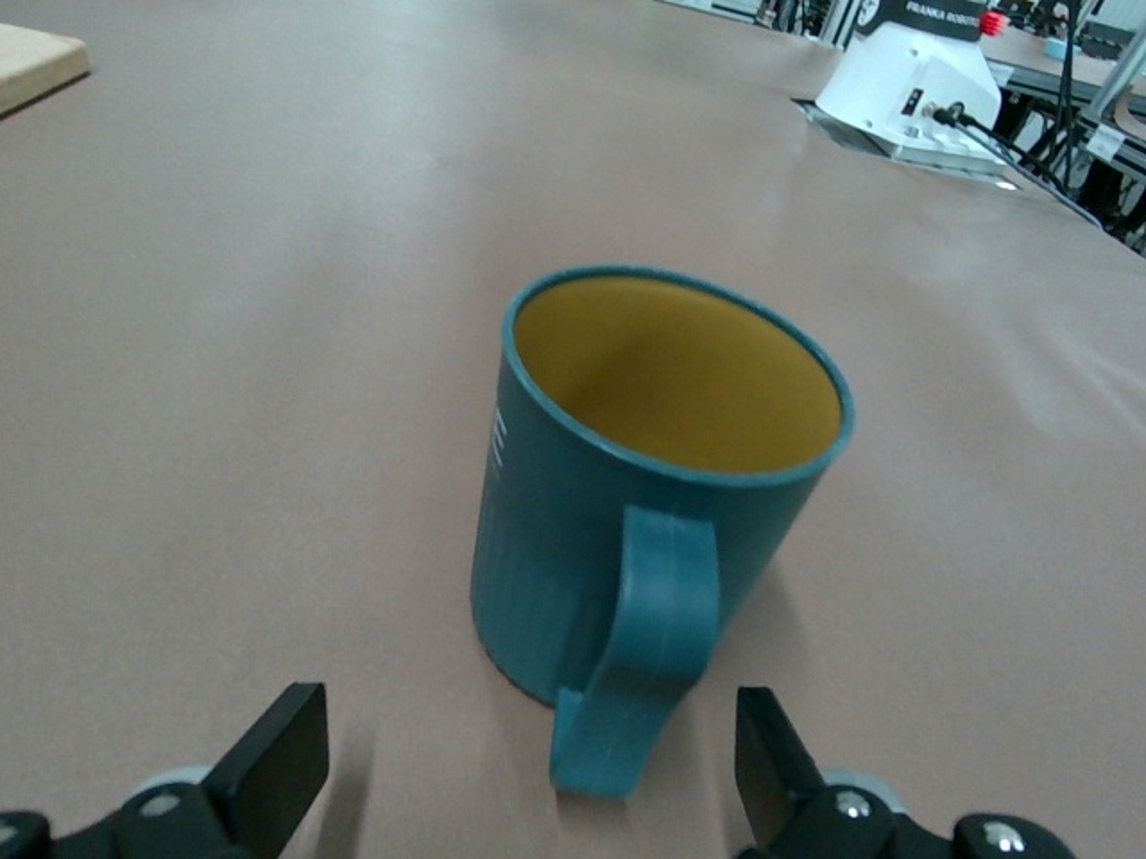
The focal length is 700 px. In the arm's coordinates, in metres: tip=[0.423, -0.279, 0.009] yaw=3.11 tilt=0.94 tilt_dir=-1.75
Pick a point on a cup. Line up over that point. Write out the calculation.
Cup: at (629, 500)
Going straight down, the gripper lands at: (523, 738)
Gap right in the picture: about 0.009 m
Gap up in the picture: about 0.007 m
Picture right, in the arm's axes = (cos(yaw), sin(yaw)) = (cos(3.11), sin(3.11)) = (-1.000, 0.032)
Picture up, in the arm's axes = (-sin(yaw), cos(yaw)) = (-0.032, -1.000)
Move = gap right * picture right + gap up * picture up = 0.009 * (-1.000, 0.032) + 0.007 * (-0.032, -1.000) = (-0.009, -0.007) m
New position = tip + move = (0.423, -0.279) + (-0.009, -0.007) = (0.414, -0.286) m
Length of the move = sqrt((-0.009)^2 + (-0.007)^2) = 0.011 m
Lined up before moving (within 0.02 m)? 0.011 < 0.02, so yes
